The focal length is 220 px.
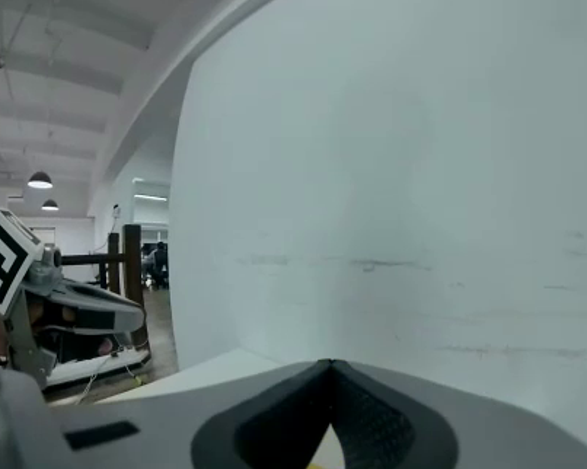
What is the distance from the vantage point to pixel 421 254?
35.5 cm

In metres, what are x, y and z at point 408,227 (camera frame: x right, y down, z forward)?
(0.212, -0.015, 0.373)

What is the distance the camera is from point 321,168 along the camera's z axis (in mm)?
504

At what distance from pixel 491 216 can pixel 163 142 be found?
4.721 m

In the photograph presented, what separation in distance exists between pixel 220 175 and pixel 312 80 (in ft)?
1.413

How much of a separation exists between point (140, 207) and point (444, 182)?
5.177m

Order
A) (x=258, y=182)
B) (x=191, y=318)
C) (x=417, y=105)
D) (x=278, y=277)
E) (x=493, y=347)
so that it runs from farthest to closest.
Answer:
(x=191, y=318) > (x=258, y=182) > (x=278, y=277) > (x=417, y=105) > (x=493, y=347)

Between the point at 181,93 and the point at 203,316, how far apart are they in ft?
4.988

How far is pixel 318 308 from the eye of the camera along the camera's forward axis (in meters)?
0.488

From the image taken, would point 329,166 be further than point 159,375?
No

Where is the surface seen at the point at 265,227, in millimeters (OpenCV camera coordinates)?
(-76, -18, 609)

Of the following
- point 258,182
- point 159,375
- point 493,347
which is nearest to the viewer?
point 493,347

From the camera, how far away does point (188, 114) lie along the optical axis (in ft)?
3.370

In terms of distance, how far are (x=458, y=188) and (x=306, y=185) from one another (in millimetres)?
331

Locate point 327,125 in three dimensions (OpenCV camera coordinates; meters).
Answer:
(0.074, -0.262, 0.501)

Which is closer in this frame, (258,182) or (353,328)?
(353,328)

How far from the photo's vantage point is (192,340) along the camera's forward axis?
88.9 cm

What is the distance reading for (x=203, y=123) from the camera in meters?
0.906

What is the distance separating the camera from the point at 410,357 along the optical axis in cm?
34.8

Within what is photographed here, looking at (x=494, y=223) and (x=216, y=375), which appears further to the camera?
(x=216, y=375)

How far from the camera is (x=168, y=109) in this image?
1.600 metres

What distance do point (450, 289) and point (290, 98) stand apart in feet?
2.041

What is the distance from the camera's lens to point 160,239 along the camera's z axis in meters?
4.644
